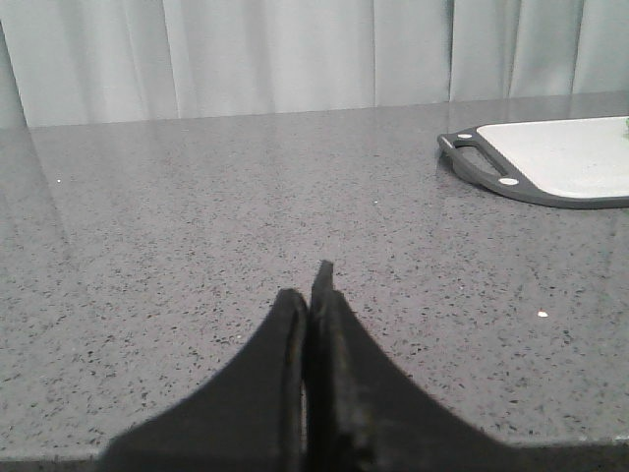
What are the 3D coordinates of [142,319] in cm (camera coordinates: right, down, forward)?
(-9.8, 6.0, 27.6)

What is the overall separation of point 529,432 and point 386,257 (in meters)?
0.15

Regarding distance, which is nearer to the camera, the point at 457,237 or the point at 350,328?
the point at 350,328

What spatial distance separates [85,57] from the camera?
2.417ft

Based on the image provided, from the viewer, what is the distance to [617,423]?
0.19m

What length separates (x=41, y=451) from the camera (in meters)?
0.20

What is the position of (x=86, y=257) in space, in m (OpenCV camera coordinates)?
(-0.166, 0.031, 0.352)

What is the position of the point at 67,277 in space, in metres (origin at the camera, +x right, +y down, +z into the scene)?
(-0.167, 0.043, 0.326)

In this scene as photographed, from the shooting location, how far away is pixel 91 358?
0.25 m

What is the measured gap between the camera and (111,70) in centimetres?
74.6

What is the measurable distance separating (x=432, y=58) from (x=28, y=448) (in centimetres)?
69.3

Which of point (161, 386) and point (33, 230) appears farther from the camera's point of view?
point (33, 230)

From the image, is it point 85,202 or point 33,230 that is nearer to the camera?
point 33,230

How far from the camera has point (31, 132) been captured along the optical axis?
0.76 metres

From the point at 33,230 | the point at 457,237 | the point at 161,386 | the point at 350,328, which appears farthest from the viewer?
the point at 33,230

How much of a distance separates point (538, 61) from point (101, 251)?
0.67 metres

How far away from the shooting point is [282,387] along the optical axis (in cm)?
7.4

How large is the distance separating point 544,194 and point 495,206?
3.8 centimetres

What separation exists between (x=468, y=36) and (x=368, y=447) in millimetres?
747

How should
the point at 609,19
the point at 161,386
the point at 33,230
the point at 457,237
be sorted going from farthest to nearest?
1. the point at 609,19
2. the point at 33,230
3. the point at 457,237
4. the point at 161,386

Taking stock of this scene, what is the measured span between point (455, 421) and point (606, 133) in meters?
0.55

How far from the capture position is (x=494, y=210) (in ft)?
1.23

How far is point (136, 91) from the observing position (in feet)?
2.49
